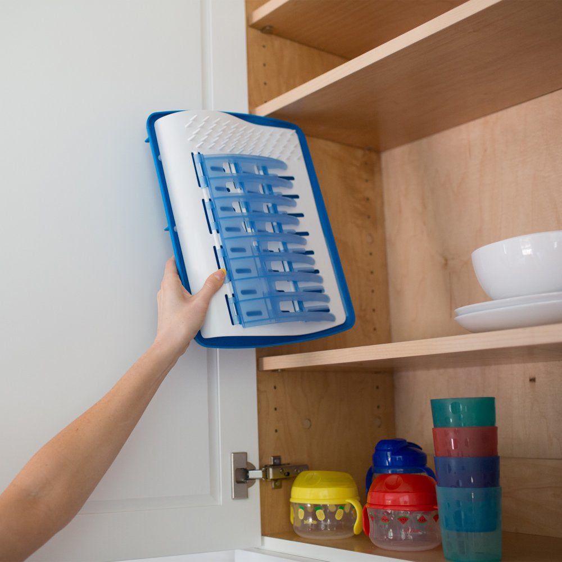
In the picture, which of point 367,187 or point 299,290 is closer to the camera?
point 299,290

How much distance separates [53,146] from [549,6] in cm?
74

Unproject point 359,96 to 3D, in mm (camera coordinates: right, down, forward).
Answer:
(138, -323, 1208)

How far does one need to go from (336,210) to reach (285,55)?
1.09ft

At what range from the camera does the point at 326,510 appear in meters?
1.15

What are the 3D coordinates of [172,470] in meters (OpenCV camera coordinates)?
(-0.17, 0.30, 1.09)

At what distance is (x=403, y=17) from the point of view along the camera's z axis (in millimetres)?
1356

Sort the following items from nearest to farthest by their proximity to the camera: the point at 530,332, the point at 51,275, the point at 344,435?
the point at 530,332
the point at 51,275
the point at 344,435

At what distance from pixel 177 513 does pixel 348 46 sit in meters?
0.99

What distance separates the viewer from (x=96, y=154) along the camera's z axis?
111 cm

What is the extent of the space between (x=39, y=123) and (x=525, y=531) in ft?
3.36

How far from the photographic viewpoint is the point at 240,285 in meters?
1.07

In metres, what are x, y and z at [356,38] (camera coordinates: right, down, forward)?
(0.16, -0.50, 1.43)

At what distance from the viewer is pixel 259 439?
1.20 m

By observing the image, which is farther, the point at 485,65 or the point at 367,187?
the point at 367,187

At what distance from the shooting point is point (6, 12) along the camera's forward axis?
1.05m

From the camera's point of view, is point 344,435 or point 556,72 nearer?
point 556,72

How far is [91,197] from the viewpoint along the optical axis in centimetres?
109

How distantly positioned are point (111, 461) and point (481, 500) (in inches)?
19.7

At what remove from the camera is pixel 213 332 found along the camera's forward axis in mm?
1054

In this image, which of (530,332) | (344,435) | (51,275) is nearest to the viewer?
(530,332)

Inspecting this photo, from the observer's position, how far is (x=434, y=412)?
949 mm

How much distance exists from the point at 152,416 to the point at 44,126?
482mm
